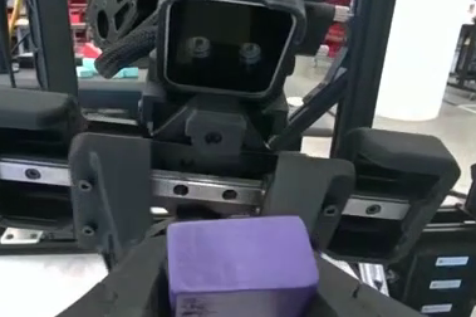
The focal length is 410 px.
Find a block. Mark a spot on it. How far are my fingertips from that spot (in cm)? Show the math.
Where the fingertips would meet: pixel (219, 248), depth ≈ 11.0 cm
Block: pixel (241, 276), depth ≈ 7.4 cm
Ahead = object depth - fingertip depth = 7.4 - 11.0 = -3.6 cm
Right of the fingertips ≈ 0.1 cm
Down from the fingertips ≈ -0.1 cm
Distance = sqrt(ahead^2 + right^2 + down^2) = sqrt((-3.6)^2 + 0.1^2 + (-0.1)^2) = 3.6 cm
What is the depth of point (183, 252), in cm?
7.7
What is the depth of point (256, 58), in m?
0.141
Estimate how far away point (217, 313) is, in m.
0.078
